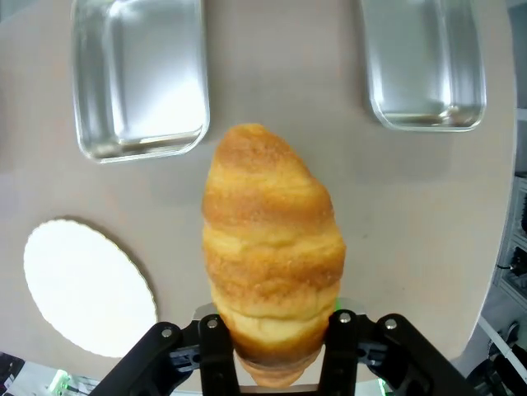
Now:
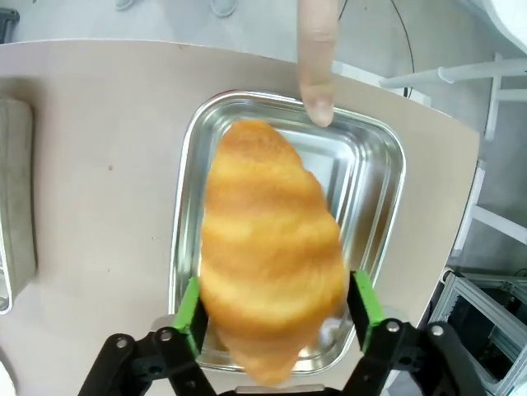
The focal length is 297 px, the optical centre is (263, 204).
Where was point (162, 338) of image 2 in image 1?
on the gripper
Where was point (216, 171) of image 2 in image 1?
moved
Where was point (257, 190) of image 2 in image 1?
moved
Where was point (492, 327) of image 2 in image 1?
out of view
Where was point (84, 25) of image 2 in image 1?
hidden
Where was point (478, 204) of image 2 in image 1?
[518, 107]
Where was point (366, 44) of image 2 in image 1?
out of view
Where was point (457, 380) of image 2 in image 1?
on the gripper
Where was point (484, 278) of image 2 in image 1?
out of view
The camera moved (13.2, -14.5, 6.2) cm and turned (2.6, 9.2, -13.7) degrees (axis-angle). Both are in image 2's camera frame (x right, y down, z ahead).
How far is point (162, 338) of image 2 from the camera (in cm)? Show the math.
Same point in image 1: it moves with the camera, so can't triangulate
Depth ≈ 9.3 cm
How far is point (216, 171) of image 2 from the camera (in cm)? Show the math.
Same point in image 1: it moved, so can't triangulate
Depth ≈ 10.6 cm
